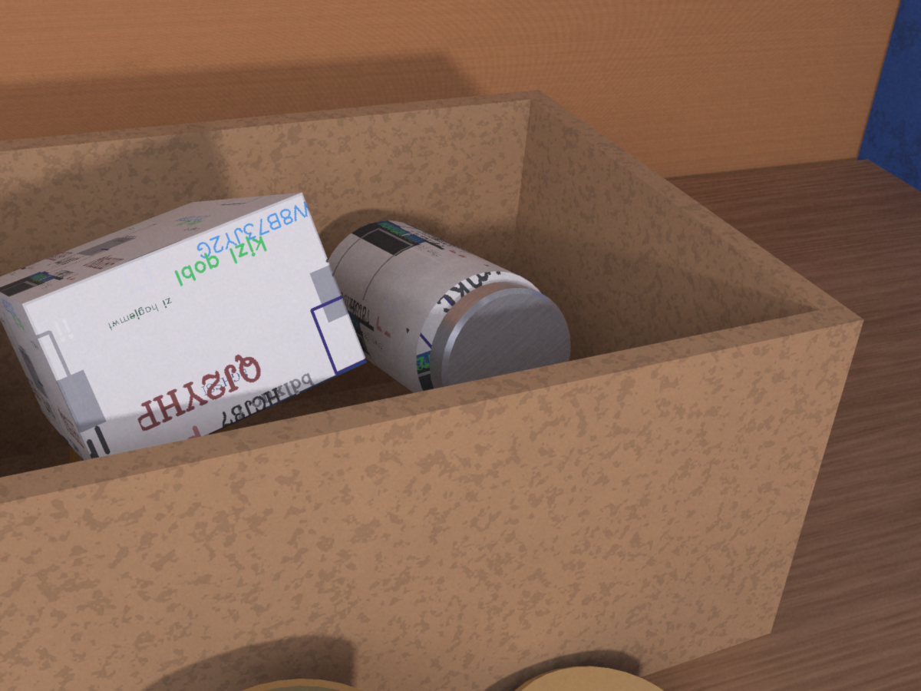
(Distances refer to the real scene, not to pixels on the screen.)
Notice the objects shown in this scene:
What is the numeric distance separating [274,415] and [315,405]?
0.081 ft

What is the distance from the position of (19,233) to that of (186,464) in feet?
0.825

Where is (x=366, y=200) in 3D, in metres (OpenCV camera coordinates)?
(-0.050, -0.077, 0.651)

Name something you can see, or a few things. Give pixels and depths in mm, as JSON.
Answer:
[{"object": "box", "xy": [179, 323], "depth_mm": 414}]

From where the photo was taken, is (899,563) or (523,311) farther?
(899,563)

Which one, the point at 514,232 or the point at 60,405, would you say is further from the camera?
the point at 514,232

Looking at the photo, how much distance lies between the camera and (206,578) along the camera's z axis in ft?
1.313

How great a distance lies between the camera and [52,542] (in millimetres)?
366

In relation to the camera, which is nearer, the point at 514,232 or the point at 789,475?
the point at 789,475

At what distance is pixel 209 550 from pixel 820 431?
26.0 cm

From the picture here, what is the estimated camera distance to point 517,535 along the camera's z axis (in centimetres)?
45.9

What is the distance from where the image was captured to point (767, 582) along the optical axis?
0.553 meters

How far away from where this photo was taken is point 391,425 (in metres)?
0.403

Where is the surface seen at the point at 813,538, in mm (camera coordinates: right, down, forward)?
(182, 100, 638)

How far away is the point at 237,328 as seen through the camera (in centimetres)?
42.2

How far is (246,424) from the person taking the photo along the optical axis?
0.675 metres

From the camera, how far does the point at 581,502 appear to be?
18.35 inches

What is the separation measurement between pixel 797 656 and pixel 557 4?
529mm
